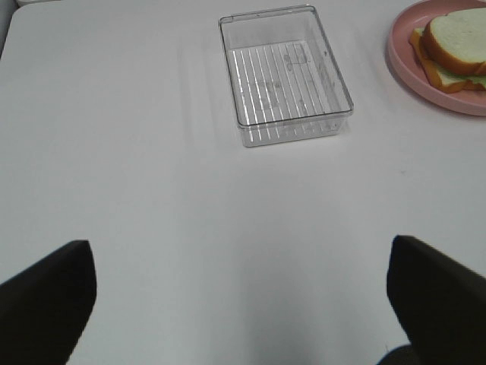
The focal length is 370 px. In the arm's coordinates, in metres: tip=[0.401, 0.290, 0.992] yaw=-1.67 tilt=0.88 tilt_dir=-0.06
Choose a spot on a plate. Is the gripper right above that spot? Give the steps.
Plate: pixel (466, 102)
Going straight down, the gripper lands at: (247, 338)
Offset right in the image ~ 0.258 m
Offset up in the image ~ 0.252 m
Image right, in the arm's axes = (cos(yaw), sin(yaw)) = (cos(-1.67), sin(-1.67)) = (-0.099, -0.995)
Image up, in the arm's axes = (-sin(yaw), cos(yaw)) = (0.995, -0.099)
Move = offset right * image right + offset up * image up = 0.258 * (-0.099, -0.995) + 0.252 * (0.995, -0.099) = (0.225, -0.282) m
Goal = tip + move = (0.401, 0.290) + (0.225, -0.282) = (0.626, 0.008) m
Distance to move = sqrt(0.225**2 + (-0.282)**2) = 0.361 m
Lined up (within 0.02 m)? 0.361 >= 0.02, so no
